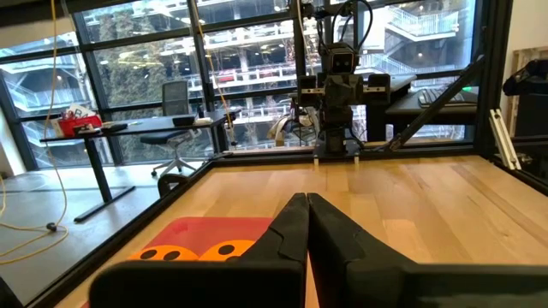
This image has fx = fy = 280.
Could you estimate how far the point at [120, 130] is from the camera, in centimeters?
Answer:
Approximately 194.6 cm.
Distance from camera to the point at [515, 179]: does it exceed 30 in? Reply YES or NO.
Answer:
NO.
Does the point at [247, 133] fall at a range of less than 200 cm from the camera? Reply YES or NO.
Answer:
NO.
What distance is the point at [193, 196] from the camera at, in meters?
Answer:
Approximately 0.555 m.
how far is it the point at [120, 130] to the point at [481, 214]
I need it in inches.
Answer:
Approximately 83.1 in.
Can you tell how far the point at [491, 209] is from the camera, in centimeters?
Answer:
Approximately 38.2 cm.
